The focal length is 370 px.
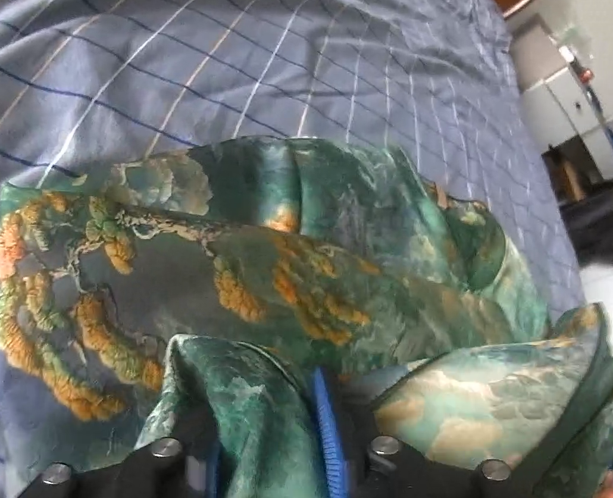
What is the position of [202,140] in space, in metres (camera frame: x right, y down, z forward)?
(-0.065, -0.071, 0.221)

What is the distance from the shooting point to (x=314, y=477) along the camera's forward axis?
0.263 feet

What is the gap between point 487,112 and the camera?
2.035 feet

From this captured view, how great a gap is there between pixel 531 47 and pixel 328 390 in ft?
6.445

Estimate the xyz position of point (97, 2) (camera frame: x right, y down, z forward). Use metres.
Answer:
(-0.141, -0.182, 0.186)

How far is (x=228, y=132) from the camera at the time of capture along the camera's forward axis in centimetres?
23.7

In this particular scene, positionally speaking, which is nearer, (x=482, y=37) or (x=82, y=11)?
(x=82, y=11)

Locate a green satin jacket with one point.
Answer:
(251, 271)

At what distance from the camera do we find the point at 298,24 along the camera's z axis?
1.091 ft

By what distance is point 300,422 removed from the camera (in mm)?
94

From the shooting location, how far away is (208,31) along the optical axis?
254 mm

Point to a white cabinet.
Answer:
(566, 92)

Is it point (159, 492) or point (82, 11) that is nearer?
point (159, 492)

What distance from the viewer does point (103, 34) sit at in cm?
18.9

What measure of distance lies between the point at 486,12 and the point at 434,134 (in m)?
1.000

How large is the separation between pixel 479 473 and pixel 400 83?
44.4cm

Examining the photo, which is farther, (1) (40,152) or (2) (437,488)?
(1) (40,152)

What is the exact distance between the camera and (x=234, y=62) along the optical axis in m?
0.261

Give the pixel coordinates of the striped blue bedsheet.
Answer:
(37, 68)

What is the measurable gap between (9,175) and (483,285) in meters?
0.386
